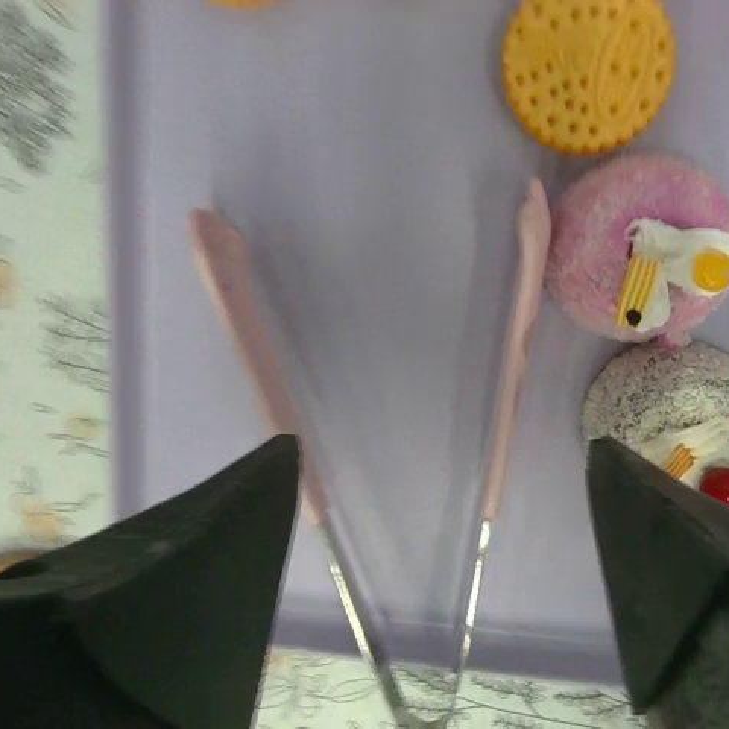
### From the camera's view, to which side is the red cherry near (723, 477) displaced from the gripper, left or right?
Right

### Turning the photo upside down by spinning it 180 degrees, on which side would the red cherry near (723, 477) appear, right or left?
Left

